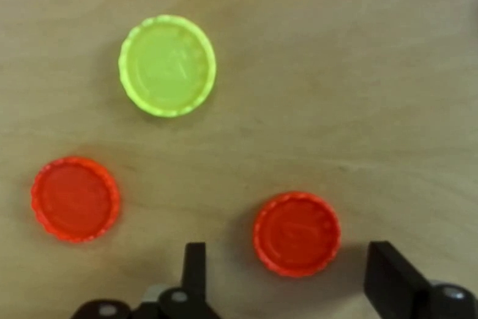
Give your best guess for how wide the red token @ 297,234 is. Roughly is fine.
The red token @ 297,234: about 3 centimetres.
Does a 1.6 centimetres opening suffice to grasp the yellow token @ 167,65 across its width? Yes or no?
no
